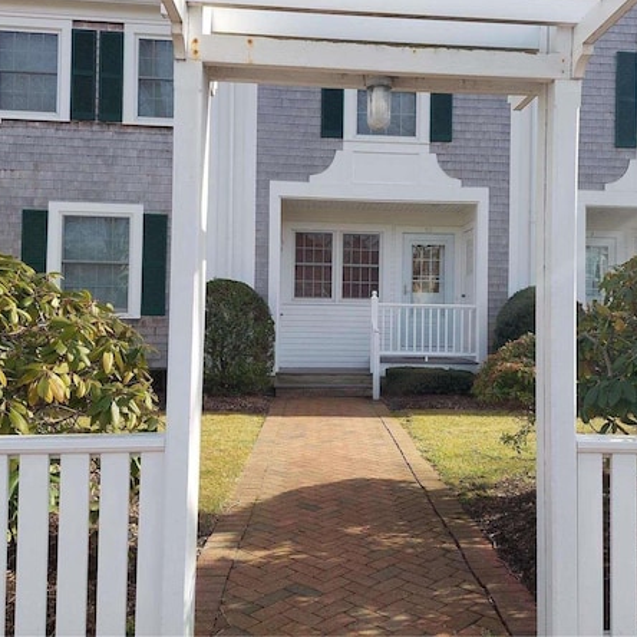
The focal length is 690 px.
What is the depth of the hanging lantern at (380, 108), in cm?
320.1
